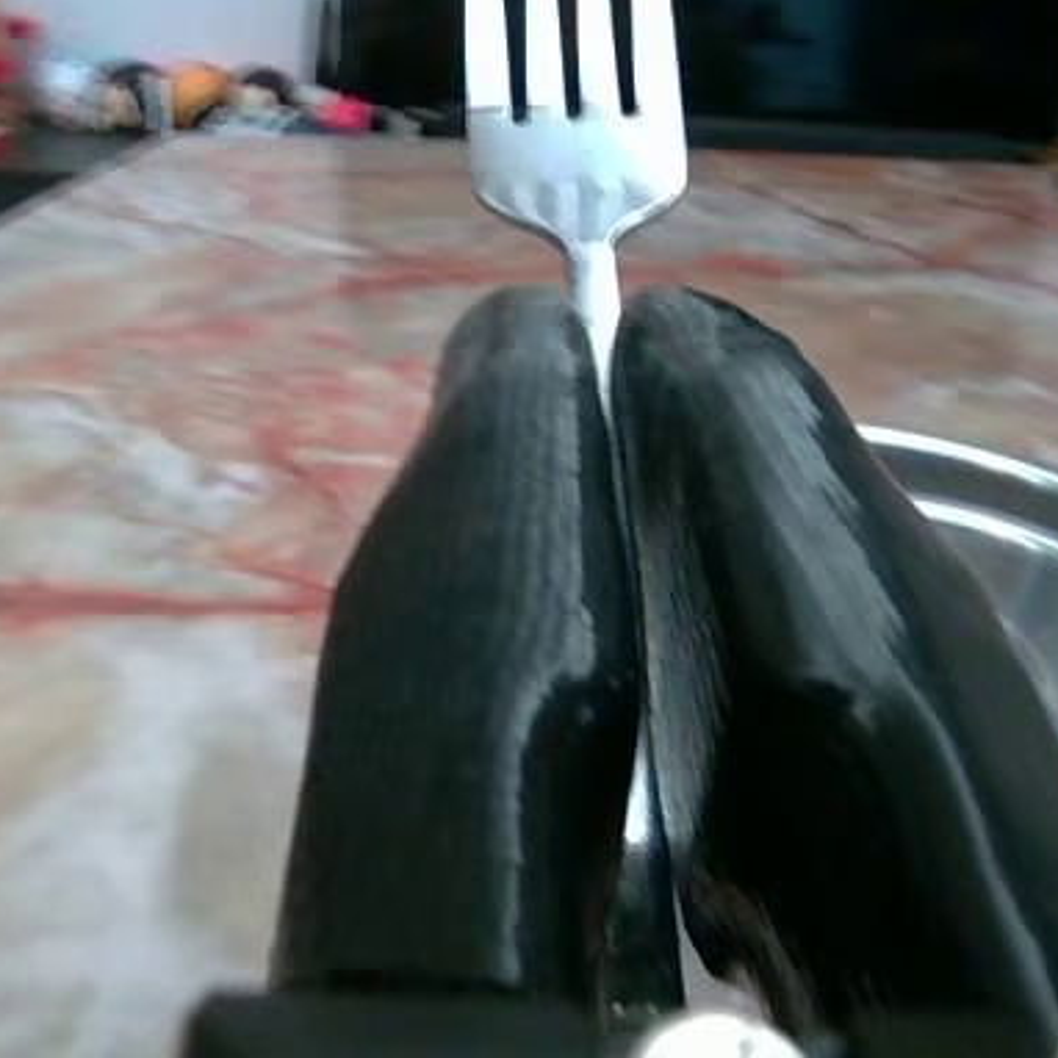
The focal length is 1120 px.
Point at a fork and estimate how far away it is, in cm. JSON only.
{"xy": [583, 178], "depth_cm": 11.7}
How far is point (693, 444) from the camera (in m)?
0.072
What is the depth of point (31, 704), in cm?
27.7
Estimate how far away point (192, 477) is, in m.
0.393
